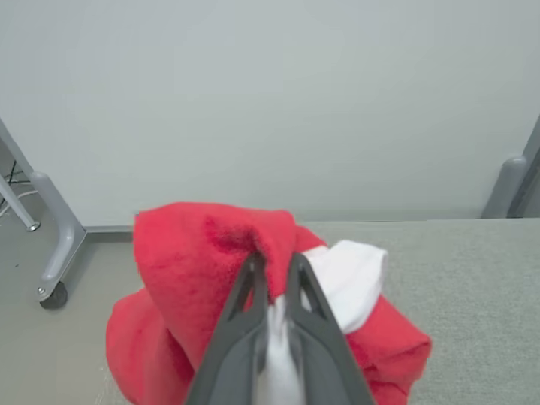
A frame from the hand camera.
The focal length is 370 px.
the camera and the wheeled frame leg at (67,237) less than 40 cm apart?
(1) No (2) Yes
(1) No
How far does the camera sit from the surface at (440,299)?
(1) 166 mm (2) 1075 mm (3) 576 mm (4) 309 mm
(4) 309 mm
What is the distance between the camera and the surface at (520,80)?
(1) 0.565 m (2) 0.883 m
(1) 0.565 m
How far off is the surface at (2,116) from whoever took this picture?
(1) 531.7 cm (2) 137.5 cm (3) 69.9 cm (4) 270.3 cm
(3) 69.9 cm
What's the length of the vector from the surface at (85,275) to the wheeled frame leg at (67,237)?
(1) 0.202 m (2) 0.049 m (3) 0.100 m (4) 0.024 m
(3) 0.100 m
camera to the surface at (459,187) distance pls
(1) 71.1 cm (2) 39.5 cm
(1) 71.1 cm
